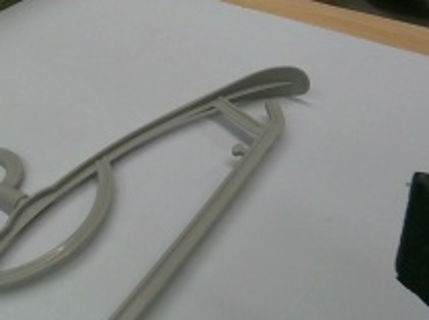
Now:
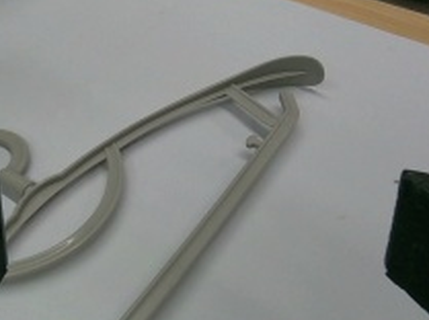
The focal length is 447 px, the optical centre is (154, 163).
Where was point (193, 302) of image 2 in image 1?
[180, 305]
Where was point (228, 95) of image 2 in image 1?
[216, 107]
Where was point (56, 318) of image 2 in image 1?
out of view
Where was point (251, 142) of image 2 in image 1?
[237, 150]
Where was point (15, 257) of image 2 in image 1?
[7, 266]
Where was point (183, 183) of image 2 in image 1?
[172, 192]
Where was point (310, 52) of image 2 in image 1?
[295, 63]
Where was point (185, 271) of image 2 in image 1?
[172, 276]
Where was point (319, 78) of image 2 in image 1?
[304, 88]
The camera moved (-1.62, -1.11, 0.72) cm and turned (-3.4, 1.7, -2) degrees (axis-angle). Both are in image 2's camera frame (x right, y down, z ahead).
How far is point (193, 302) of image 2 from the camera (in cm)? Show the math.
Same point in image 1: (180, 305)
Lens distortion: small
Without the rotation = (180, 305) rotated by (3.4, -1.7, 2) degrees = (162, 277)
Disparity in x = 162 - 193 = -31 px
Pixels from centre = 162 - 154 = 8 px
Depth = (focal length · move right - pixels from centre · move ahead) / disparity = (447 · (-1.62) - 8 · 0.72) / (-31) = (-724.14 - 5.76) / (-31) = -729.9 / (-31) = 23.5 cm
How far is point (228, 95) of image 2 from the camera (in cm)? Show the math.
Same point in image 1: (216, 107)
Lens distortion: small
Without the rotation = (216, 107) rotated by (3.4, -1.7, 2) degrees = (205, 82)
Disparity in x = 205 - 228 = -23 px
Pixels from centre = 205 - 154 = 51 px
Depth = (focal length · move right - pixels from centre · move ahead) / disparity = (447 · (-1.62) - 51 · 0.72) / (-23) = (-724.14 - 36.72) / (-23) = -760.86 / (-23) = 33.1 cm
